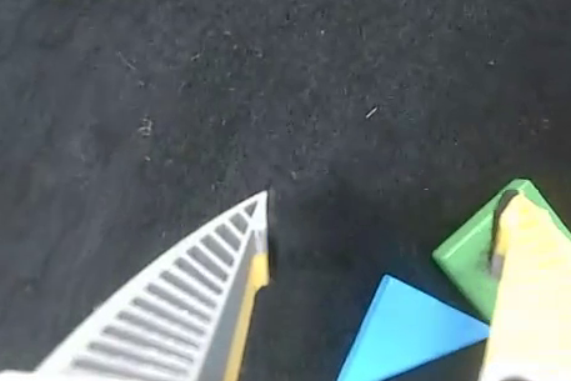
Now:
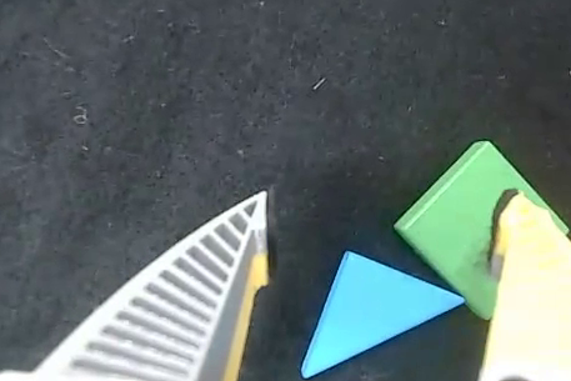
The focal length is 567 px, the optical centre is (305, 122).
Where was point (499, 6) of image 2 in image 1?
[546, 51]
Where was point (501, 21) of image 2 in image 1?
[548, 66]
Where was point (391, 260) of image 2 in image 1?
[428, 287]
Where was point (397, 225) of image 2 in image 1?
[436, 254]
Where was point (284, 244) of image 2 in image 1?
[327, 265]
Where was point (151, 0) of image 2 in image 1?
[219, 23]
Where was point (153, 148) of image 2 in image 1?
[210, 163]
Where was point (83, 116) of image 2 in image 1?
[147, 128]
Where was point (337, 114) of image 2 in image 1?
[386, 143]
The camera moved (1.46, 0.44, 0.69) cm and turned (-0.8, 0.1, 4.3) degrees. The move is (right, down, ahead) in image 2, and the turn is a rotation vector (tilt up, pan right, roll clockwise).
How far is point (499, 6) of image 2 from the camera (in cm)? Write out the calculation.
Match in image 1: (546, 51)
Lens distortion: small
Corrected for the turn = (546, 51) rotated by (0.8, -0.1, -4.3) degrees = (539, 25)
Shift in x = 539 - 499 = 40 px
Pixels from centre = 539 - 305 = 234 px
Depth = (focal length * move right - pixels from centre * move ahead) / shift = (567 * 1.46 - 234 * 0.69) / 40 = (827.82 - 161.46) / 40 = 666.36 / 40 = 16.7 cm
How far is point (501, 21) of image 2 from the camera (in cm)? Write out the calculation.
Match in image 1: (548, 66)
Lens distortion: small
Corrected for the turn = (548, 66) rotated by (0.8, -0.1, -4.3) degrees = (542, 40)
Shift in x = 542 - 501 = 41 px
Pixels from centre = 542 - 305 = 237 px
Depth = (focal length * move right - pixels from centre * move ahead) / shift = (567 * 1.46 - 237 * 0.69) / 41 = (827.82 - 163.53) / 41 = 664.29 / 41 = 16.2 cm
